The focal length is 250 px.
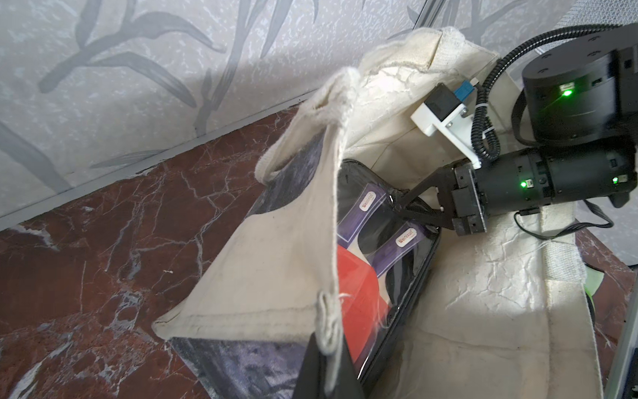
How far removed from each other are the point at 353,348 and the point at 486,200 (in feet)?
0.626

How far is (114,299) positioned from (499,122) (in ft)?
1.572

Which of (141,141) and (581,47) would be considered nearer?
(581,47)

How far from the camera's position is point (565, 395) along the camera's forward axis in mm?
186

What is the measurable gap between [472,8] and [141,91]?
700 mm

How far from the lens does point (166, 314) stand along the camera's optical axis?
0.314 metres

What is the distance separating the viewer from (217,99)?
1.437ft

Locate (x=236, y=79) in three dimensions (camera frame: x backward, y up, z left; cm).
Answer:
(-43.6, 19.1, 14.1)

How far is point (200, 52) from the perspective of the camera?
36.6 cm

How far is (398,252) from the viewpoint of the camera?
0.999 ft

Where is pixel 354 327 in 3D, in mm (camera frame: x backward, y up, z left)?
(-246, -119, -35)

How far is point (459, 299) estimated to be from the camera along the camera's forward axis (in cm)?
27.3

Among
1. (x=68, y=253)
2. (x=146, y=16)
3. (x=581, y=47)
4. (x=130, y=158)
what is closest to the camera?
(x=581, y=47)

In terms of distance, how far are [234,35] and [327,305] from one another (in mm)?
419

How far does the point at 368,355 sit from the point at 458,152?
223mm

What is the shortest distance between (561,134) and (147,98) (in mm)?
473

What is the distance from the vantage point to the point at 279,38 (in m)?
0.435

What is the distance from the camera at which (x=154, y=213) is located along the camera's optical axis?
37.2 cm

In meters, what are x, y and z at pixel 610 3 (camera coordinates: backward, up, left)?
(-0.413, 0.312, -0.497)

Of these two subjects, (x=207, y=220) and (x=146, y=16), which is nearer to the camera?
(x=146, y=16)

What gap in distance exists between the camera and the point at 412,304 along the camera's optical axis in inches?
11.36

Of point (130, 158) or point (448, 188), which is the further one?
point (130, 158)

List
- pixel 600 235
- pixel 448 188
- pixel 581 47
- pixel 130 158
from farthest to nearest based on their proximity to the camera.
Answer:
1. pixel 600 235
2. pixel 130 158
3. pixel 448 188
4. pixel 581 47
